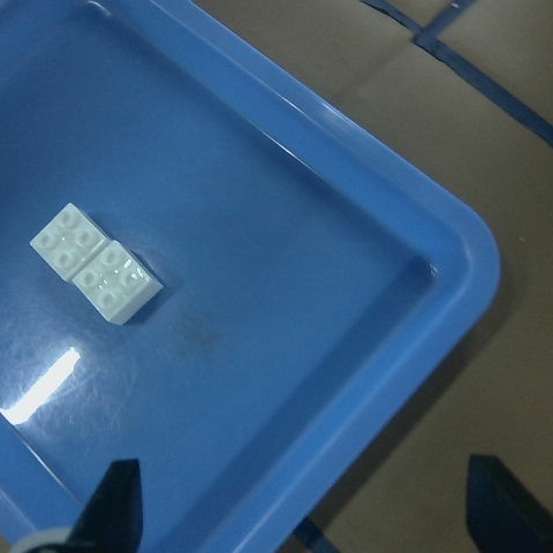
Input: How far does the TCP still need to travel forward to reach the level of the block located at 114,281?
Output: 13.0 centimeters forward.
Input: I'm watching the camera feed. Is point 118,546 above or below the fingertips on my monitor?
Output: In the picture, point 118,546 is below the fingertips.
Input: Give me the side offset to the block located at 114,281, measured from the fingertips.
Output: Estimate: 9.1 centimeters left.
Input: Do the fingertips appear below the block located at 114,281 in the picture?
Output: Yes.
